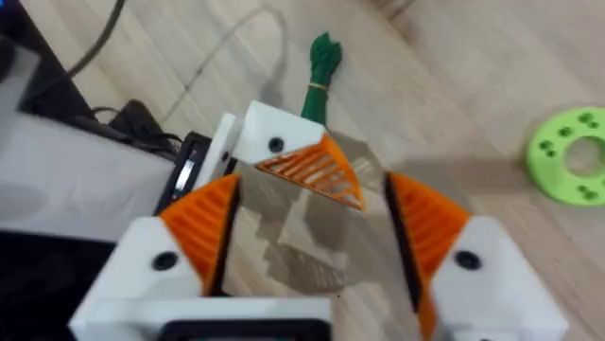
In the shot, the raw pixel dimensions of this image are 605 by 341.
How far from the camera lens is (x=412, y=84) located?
1.181 ft

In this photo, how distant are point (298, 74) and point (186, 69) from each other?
5.77 inches

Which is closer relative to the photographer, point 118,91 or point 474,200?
point 474,200

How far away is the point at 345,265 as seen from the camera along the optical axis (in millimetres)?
385

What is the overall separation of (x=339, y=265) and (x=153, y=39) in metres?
0.365

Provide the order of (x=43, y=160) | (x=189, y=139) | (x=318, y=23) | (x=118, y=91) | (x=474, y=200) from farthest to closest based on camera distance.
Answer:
(x=118, y=91) → (x=318, y=23) → (x=474, y=200) → (x=189, y=139) → (x=43, y=160)

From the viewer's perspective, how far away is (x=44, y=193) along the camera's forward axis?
167mm

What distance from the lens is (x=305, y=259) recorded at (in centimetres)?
39.7

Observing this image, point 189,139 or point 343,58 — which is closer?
point 189,139

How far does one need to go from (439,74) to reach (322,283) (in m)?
0.258

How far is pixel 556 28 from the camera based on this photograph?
0.324 metres

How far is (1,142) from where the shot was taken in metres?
0.149

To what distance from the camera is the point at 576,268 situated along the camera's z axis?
1.070 ft

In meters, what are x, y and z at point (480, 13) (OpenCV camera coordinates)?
(0.172, -0.150, 0.341)

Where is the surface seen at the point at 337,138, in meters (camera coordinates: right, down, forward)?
(0.034, -0.030, 0.383)

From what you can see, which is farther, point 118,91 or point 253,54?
point 118,91

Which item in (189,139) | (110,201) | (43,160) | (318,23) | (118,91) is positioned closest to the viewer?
(43,160)

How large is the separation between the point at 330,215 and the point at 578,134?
24.3 centimetres

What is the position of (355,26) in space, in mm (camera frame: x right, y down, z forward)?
(53, -151, 374)

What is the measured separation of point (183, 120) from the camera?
1.428 ft

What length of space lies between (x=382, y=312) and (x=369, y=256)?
0.203 feet

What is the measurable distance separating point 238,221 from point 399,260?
19.0cm

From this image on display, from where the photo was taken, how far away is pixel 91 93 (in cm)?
47.4
